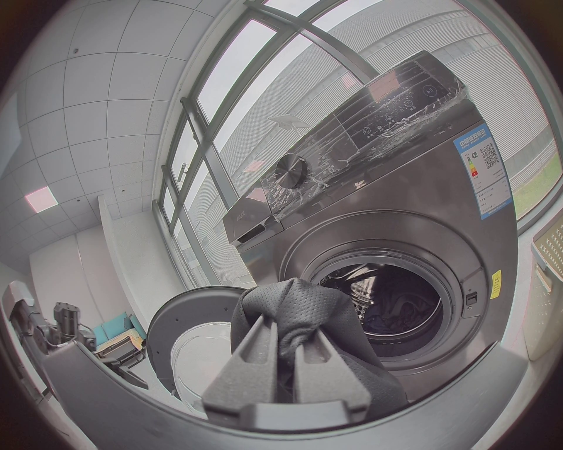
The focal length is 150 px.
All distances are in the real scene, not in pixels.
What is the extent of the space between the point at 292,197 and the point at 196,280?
3679mm

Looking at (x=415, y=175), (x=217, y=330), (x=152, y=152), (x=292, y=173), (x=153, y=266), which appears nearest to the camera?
(x=415, y=175)

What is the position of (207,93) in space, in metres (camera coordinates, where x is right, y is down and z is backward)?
(-0.915, -1.594, -1.386)

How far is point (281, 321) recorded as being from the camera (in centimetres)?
6.4

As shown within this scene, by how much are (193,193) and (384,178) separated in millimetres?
2503

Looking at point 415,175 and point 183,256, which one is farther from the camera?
point 183,256

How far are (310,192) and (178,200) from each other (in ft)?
9.883

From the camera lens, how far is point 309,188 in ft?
0.786

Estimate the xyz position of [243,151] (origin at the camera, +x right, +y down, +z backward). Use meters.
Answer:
(-0.369, -0.682, -1.335)

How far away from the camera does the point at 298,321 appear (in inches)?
2.41

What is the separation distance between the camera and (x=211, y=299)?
0.311 metres

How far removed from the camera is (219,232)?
1.954 meters

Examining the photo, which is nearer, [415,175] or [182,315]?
[415,175]

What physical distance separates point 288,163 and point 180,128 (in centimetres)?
262.4

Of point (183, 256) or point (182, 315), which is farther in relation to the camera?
point (183, 256)

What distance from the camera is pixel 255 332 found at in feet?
0.201

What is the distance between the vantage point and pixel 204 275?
262.3 cm

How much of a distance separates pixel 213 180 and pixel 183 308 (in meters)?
1.415

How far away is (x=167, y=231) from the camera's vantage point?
10.514 ft

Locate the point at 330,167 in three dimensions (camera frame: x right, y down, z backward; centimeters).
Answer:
(7.0, -8.2, -20.9)

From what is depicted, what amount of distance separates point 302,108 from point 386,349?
1320 millimetres

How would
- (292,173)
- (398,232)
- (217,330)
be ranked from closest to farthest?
(398,232) → (292,173) → (217,330)

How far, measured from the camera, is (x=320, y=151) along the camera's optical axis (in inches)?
8.48
